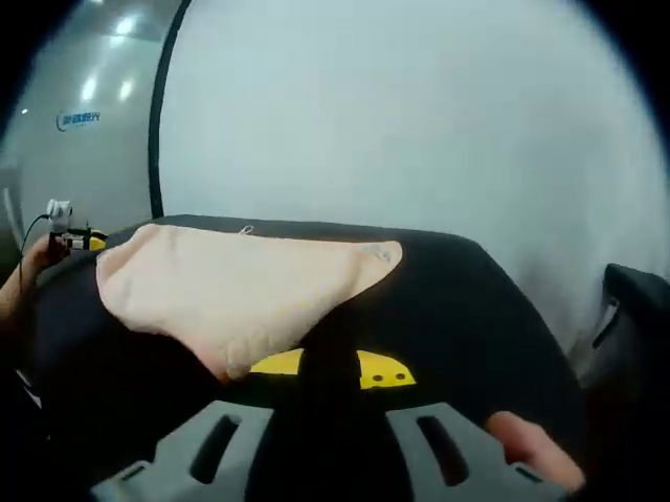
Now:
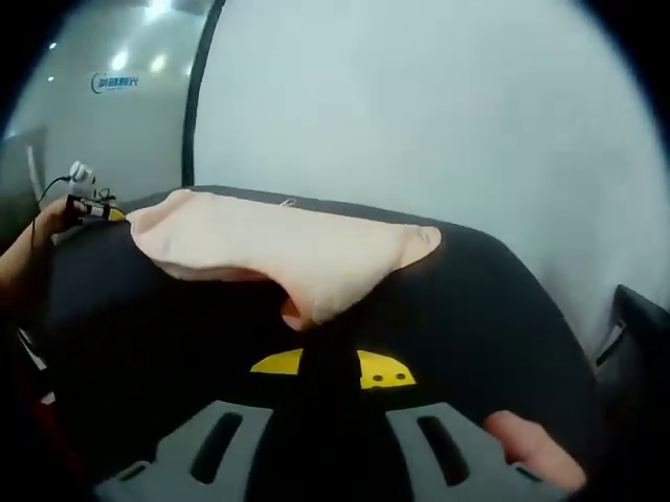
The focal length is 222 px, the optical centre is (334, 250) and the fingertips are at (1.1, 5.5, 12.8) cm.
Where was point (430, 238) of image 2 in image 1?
[390, 256]
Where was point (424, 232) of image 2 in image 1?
[383, 250]
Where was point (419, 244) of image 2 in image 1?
[376, 265]
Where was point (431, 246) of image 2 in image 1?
[390, 265]
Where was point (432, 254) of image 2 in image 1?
[389, 276]
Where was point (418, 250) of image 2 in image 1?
[374, 273]
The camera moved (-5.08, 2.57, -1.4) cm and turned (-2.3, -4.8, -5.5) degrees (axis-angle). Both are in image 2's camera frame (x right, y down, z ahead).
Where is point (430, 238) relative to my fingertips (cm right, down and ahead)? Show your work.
Same point in image 1: (390, 256)
Lens distortion: too large to triangulate
Depth ≈ 32.9 cm
Right of the camera ≈ 15.4 cm
Down from the camera ≈ -1.8 cm
From the fingertips = (right, down, depth) − fingertips = (15.4, -1.8, 32.9) − (1.1, 5.5, 12.8) = (14.3, -7.3, 20.1) cm
If I closed now, would that point be between the fingertips? no
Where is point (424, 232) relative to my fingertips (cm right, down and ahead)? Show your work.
Same point in image 1: (383, 250)
Lens distortion: too large to triangulate
Depth ≈ 33.7 cm
Right of the camera ≈ 14.7 cm
Down from the camera ≈ -2.9 cm
From the fingertips = (right, down, depth) − fingertips = (14.7, -2.9, 33.7) − (1.1, 5.5, 12.8) = (13.6, -8.4, 20.9) cm
If I closed now, would that point be between the fingertips? no
